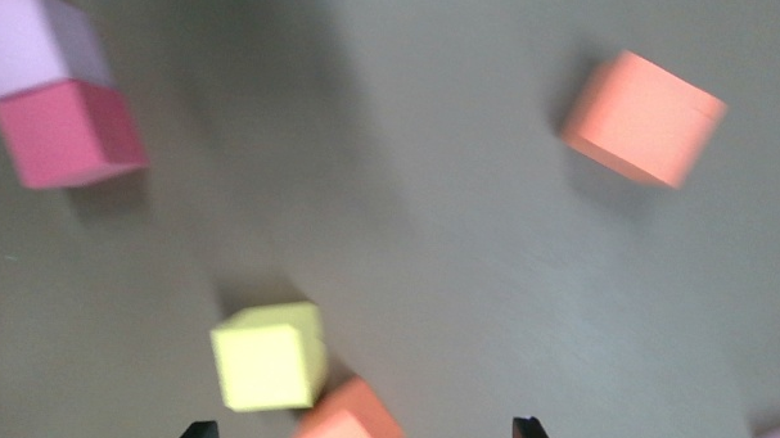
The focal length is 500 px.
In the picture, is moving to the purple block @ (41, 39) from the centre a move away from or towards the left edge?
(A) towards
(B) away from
A

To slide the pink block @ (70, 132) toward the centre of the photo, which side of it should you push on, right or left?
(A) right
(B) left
B

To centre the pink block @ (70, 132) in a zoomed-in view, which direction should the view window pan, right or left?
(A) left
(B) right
A

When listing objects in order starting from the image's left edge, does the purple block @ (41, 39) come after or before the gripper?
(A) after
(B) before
B

